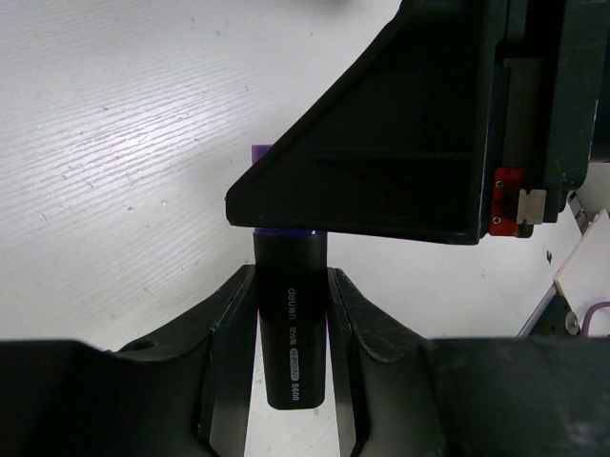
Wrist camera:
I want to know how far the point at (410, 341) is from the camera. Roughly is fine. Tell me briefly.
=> 7 cm or so.
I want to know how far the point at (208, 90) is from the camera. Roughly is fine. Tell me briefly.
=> 26 cm or so.
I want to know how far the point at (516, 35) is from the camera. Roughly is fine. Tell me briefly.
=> 9 cm or so.
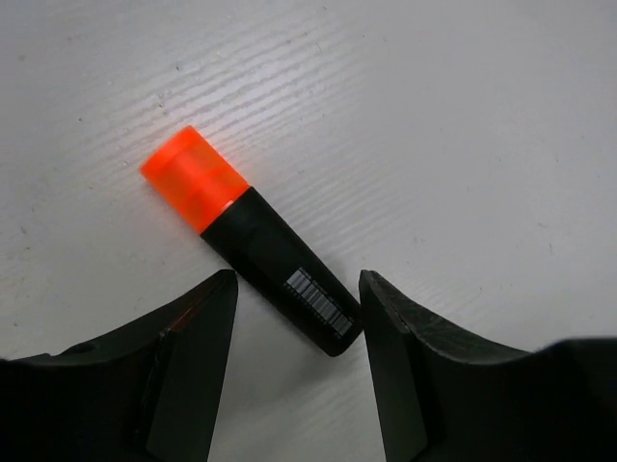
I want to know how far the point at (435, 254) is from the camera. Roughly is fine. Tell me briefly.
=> 17 cm or so.
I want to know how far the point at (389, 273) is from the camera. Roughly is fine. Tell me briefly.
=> 17 cm or so.
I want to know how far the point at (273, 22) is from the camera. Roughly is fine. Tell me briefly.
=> 15 cm or so.
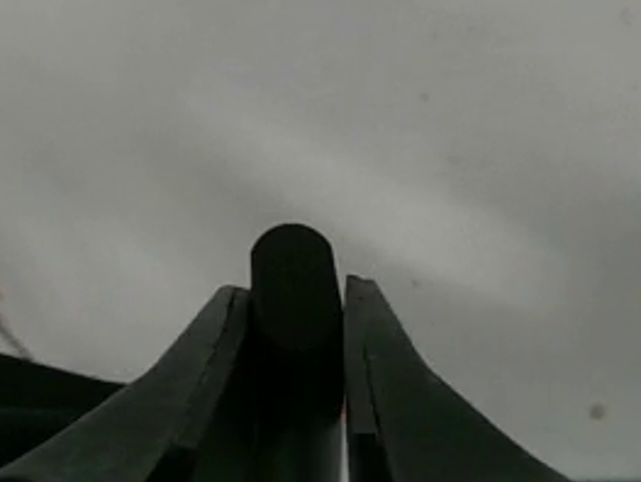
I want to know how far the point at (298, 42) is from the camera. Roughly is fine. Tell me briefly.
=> 31 cm or so.
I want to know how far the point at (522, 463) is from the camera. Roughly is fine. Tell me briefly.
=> 8 cm or so.
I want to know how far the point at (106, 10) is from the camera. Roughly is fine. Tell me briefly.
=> 41 cm or so.
